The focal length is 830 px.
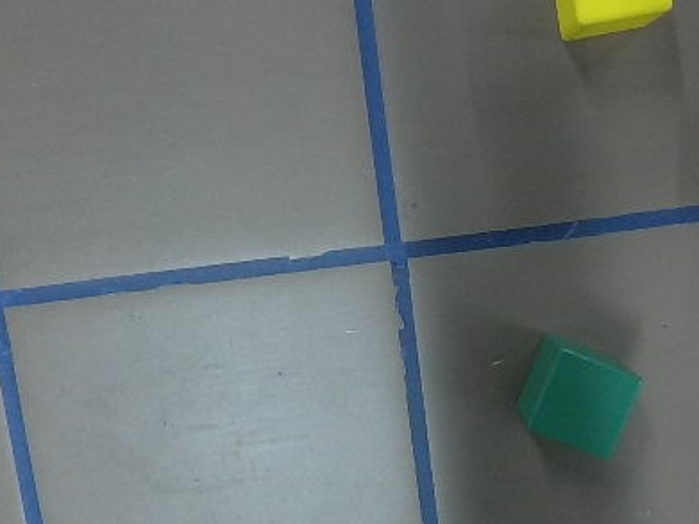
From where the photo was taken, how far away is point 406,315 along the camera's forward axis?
0.484 meters

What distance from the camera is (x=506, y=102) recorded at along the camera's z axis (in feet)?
1.542

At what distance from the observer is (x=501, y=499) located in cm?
49.0

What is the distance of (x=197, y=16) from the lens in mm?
475

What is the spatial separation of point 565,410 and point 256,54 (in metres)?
0.260

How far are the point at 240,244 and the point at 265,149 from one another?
0.184ft

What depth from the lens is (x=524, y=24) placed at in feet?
1.528

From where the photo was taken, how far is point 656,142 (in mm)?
467

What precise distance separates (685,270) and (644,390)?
2.95 inches

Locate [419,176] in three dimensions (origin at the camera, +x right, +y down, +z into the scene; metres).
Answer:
(0.040, -0.049, 0.476)

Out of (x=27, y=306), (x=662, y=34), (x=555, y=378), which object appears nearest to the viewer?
(x=555, y=378)

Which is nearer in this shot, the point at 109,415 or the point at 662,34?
the point at 662,34

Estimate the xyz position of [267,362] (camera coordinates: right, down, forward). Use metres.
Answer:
(-0.048, 0.059, 0.491)

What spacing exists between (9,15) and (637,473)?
447mm

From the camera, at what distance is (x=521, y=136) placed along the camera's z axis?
471mm

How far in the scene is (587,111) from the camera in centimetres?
46.8

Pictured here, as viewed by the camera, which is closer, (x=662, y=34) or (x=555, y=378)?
(x=555, y=378)

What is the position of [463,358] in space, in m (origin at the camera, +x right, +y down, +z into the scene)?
(0.068, 0.057, 0.484)

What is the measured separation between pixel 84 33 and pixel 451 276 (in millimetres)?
246

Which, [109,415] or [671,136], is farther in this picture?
[109,415]

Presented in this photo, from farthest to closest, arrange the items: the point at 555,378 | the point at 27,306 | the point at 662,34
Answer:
the point at 27,306
the point at 662,34
the point at 555,378

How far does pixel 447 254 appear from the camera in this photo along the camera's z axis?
0.479 metres

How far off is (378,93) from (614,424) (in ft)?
0.737
